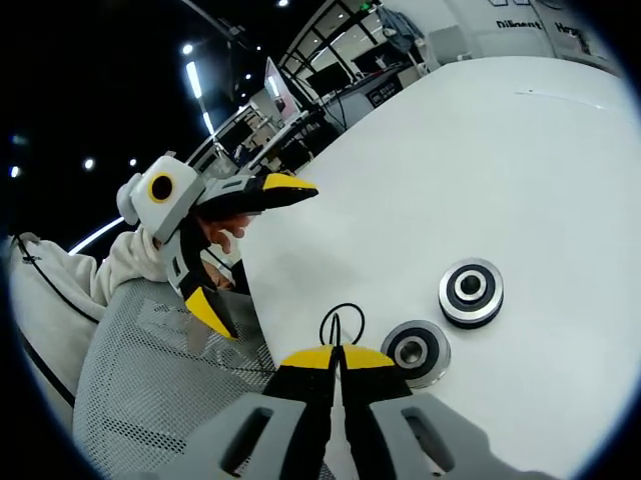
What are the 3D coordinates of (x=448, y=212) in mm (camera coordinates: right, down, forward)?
(106, -31, 171)

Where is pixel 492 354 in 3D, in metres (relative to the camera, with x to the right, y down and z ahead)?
(0.092, 0.062, 0.084)

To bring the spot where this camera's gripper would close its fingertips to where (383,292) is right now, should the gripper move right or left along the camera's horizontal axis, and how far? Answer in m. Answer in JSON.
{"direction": "right", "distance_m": 0.037}

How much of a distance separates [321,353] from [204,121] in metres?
5.147

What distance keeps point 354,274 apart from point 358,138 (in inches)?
15.15

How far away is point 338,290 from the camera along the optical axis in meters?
0.196

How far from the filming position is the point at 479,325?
0.317 feet

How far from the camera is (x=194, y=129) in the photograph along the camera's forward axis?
11.426 feet

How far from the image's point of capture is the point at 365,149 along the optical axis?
382 millimetres

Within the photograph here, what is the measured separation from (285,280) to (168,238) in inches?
5.90

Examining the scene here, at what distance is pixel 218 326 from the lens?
12.3 centimetres

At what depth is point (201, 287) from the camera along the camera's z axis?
136mm

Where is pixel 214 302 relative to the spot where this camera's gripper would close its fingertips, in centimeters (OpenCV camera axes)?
(-9.0, -2.0, 1.1)

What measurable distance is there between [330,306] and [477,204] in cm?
16.3

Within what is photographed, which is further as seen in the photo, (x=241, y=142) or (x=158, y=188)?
(x=241, y=142)

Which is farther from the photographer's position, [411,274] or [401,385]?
[411,274]

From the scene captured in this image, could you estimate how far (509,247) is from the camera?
114mm

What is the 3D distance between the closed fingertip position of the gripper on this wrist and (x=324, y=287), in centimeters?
8.8

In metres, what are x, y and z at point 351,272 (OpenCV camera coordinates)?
(0.019, 0.025, 0.201)

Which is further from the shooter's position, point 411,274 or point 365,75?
point 365,75

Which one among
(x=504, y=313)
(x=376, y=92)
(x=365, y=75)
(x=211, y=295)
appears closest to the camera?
(x=504, y=313)

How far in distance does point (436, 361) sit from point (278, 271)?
9.20 inches

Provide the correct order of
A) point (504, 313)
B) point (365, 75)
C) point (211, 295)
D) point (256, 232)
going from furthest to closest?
point (365, 75)
point (256, 232)
point (211, 295)
point (504, 313)

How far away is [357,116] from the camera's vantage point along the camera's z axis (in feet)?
6.263

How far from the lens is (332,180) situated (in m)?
0.376

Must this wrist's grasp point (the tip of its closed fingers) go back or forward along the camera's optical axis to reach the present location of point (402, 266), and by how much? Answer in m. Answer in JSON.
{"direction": "forward", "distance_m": 0.043}

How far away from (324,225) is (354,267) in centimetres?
10.3
